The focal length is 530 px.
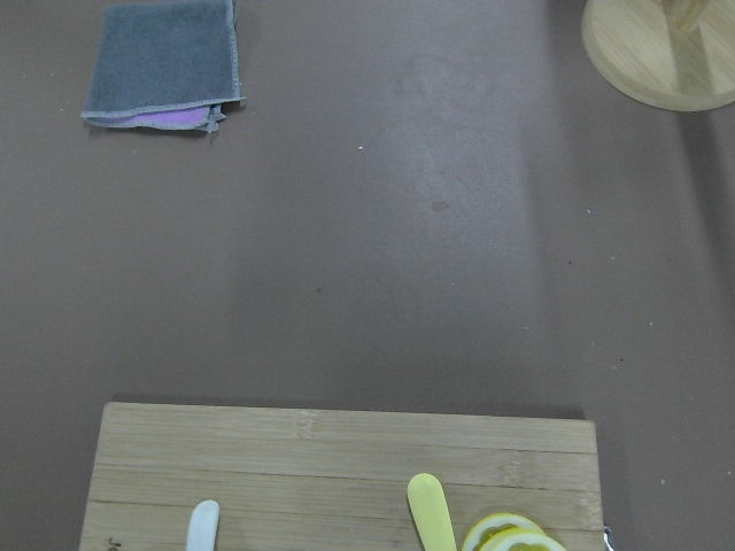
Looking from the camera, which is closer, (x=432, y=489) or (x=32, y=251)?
(x=432, y=489)

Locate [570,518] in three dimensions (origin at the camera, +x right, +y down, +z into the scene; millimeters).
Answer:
(122, 148, 321)

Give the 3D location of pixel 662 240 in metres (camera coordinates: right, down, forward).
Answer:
(0.213, -0.024, 0.385)

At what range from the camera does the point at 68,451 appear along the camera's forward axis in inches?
14.76

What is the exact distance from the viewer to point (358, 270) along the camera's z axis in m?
0.398

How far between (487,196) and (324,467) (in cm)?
22.9

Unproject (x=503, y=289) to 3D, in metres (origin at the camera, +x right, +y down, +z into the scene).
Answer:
(0.097, 0.012, 0.384)

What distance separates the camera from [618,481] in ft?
1.117

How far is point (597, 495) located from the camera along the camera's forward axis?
324 millimetres

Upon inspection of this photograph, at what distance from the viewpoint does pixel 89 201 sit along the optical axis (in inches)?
17.06

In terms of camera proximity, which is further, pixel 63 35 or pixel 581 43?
pixel 63 35

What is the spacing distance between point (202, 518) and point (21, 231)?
27.8 cm

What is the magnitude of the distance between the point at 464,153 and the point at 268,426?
0.826 feet

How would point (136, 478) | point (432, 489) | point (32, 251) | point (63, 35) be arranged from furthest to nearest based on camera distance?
point (63, 35) > point (32, 251) > point (136, 478) > point (432, 489)

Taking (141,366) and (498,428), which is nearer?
(498,428)

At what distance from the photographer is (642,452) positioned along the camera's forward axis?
0.344 meters

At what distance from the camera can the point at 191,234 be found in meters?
0.417

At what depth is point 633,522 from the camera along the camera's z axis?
33.3 cm

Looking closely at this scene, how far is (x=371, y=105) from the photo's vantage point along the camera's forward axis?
0.439 meters

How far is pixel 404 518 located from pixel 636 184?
29.2 centimetres

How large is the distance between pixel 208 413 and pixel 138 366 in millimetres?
73

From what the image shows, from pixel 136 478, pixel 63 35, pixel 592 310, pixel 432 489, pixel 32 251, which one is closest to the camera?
pixel 432 489

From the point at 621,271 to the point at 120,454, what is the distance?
37.0 centimetres
